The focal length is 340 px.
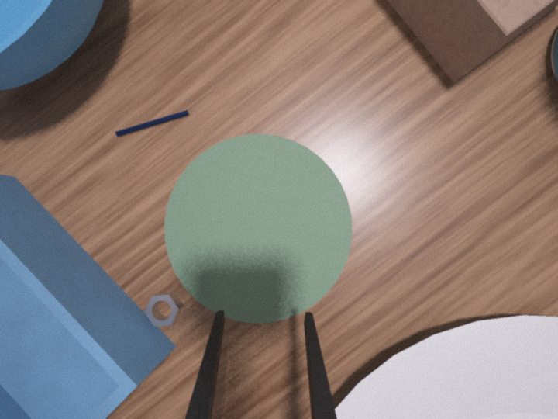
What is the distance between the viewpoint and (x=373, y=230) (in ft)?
0.61

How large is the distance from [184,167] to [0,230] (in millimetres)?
88

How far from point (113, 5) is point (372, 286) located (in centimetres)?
21.7

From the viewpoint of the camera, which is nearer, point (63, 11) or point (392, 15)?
point (63, 11)

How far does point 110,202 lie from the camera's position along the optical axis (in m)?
0.19

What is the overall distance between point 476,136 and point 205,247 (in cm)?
15.8

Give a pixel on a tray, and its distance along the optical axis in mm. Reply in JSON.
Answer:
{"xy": [83, 306], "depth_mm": 156}

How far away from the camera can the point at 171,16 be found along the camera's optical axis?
0.20 meters

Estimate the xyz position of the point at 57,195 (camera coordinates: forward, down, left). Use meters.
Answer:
(0.196, -0.008, 0.127)

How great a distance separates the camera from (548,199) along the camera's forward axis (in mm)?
181

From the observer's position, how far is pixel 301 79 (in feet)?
0.62

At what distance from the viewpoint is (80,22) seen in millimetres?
156

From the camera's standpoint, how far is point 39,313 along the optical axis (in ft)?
0.62

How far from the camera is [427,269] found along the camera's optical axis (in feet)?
0.60

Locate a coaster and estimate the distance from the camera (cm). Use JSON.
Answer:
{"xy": [258, 228], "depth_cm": 18.5}

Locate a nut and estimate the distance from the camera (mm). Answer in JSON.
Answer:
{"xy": [156, 313], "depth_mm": 185}

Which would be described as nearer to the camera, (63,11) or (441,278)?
(63,11)

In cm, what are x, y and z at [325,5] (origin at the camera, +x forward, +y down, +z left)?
(19.1, -11.4, -2.6)

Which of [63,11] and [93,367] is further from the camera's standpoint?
[93,367]

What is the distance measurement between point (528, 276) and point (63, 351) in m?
0.25
